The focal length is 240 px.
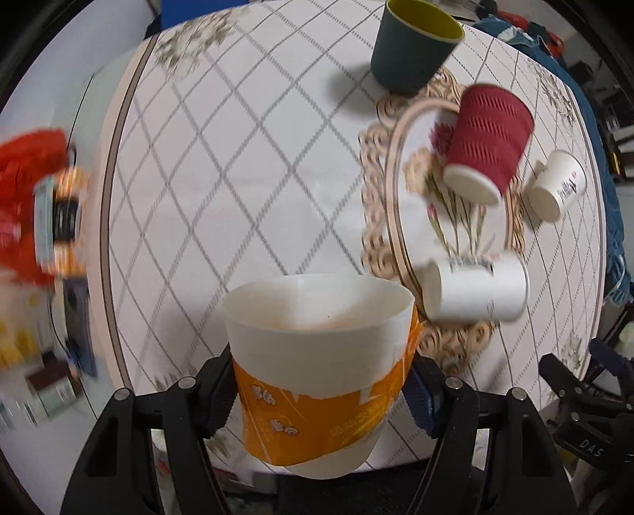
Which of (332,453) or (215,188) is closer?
(332,453)

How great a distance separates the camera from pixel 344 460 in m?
0.079

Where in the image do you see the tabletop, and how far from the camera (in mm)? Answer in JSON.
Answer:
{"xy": [237, 178], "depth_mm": 212}

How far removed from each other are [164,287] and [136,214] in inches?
3.63

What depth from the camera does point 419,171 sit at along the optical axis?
0.211 metres

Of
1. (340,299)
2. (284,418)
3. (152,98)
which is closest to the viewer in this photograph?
(284,418)

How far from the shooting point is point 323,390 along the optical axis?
0.066m

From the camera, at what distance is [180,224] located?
21.5cm

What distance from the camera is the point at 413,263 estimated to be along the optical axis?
0.719 feet

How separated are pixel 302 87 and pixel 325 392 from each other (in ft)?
0.871

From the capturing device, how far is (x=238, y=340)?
74mm

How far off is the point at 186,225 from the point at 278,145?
0.393 ft

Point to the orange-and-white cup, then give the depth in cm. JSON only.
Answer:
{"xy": [317, 356], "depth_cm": 6.4}

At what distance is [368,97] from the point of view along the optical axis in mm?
204

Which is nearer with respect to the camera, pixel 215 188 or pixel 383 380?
pixel 383 380

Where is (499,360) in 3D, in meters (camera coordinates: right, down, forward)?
(0.230, 0.116, 0.230)

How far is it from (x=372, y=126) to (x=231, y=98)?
0.502 feet

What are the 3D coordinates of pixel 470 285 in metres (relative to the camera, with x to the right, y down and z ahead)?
(0.120, 0.013, 0.164)

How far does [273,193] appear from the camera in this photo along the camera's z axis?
213 mm
